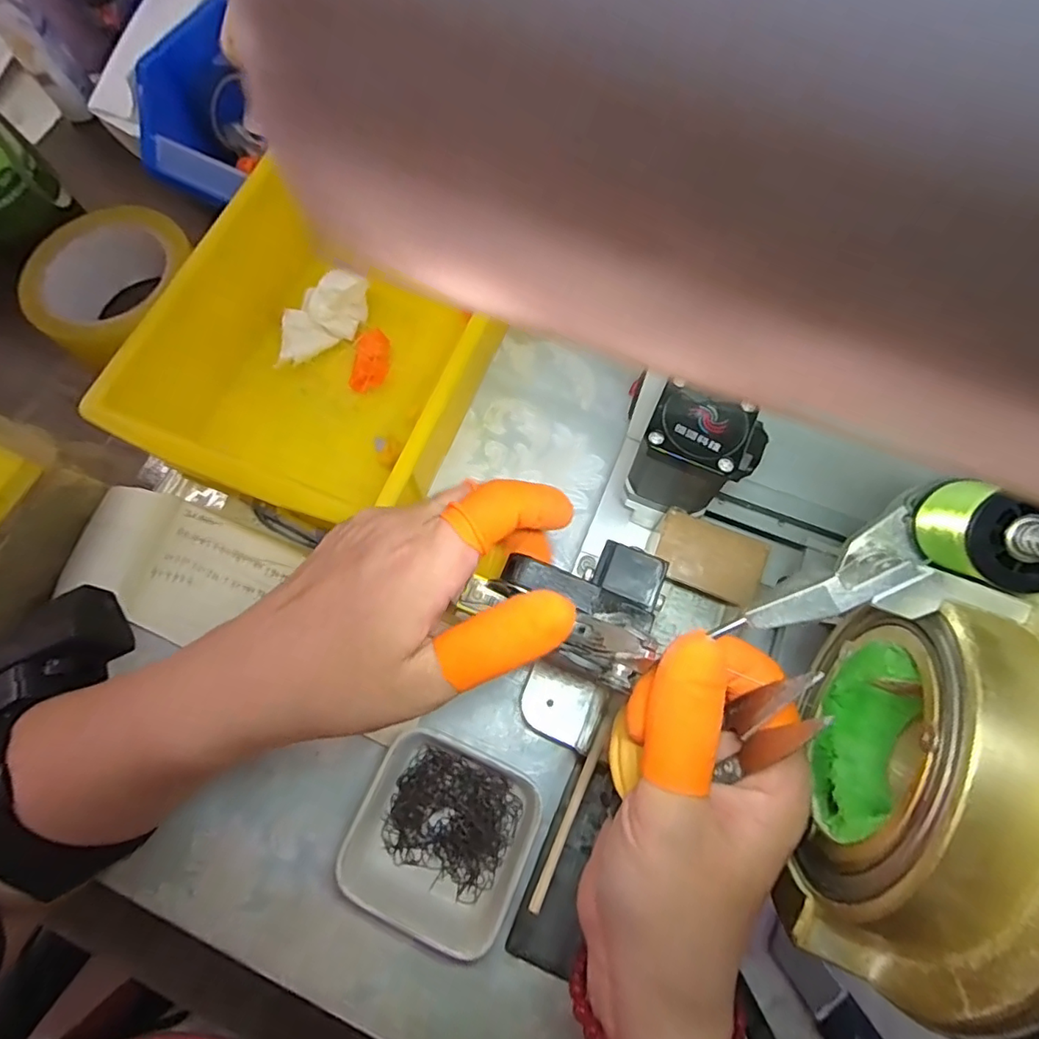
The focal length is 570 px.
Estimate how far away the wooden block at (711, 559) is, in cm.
27.4
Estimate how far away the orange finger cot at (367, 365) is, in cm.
36.7
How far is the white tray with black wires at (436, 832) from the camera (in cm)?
27.7
